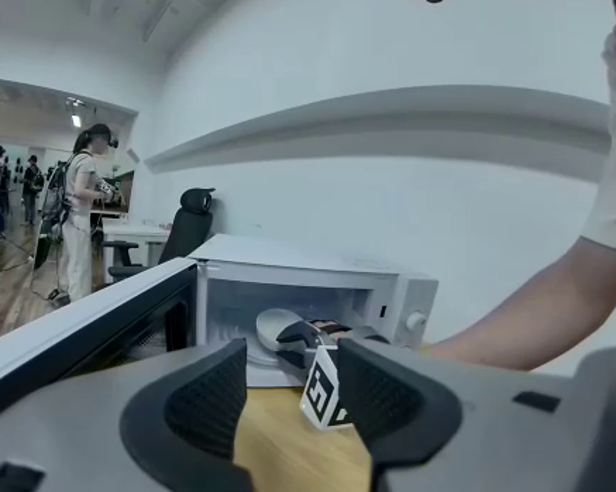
What's the z-distance of the point at [419, 309] from the camera? -> Approximately 14.7 in
What is the depth value of the point at [207, 251]? -> Approximately 13.2 in
Of the two, the point at [158, 109] and the point at [247, 419], which one is farther back? -> The point at [158, 109]
need distance the point at [419, 309] to the point at [247, 419] -> Approximately 14.3 in
